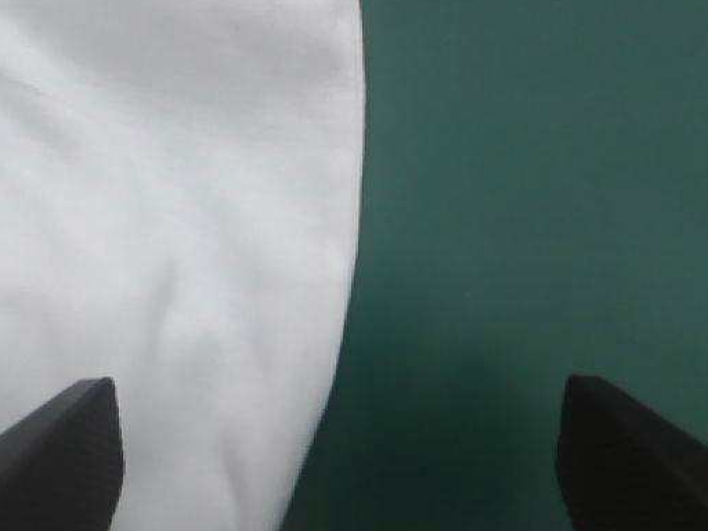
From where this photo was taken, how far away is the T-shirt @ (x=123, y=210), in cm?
16.2 cm.
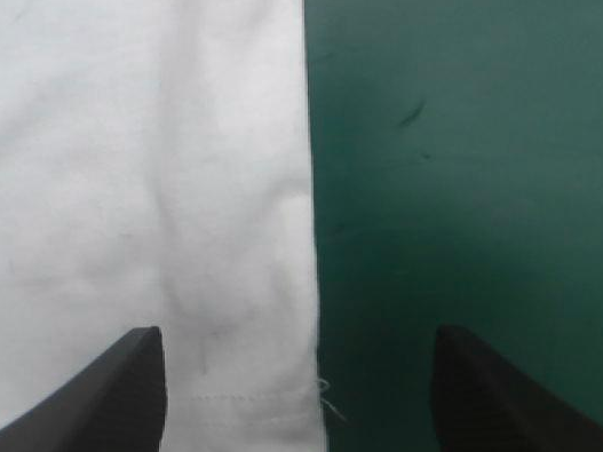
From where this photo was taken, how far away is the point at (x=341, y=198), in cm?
13.5 cm.
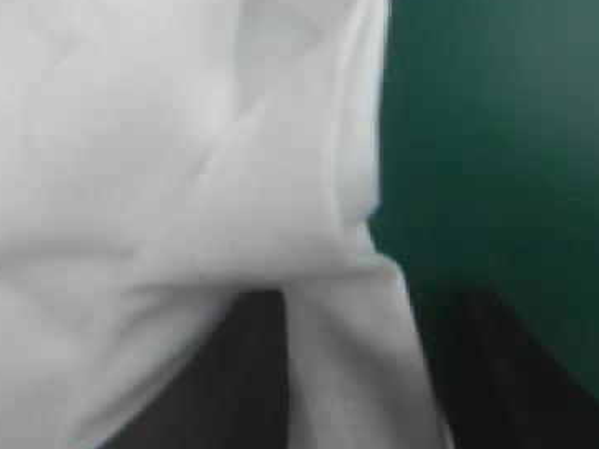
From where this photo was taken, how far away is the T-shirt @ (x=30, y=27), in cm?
10.4 cm.
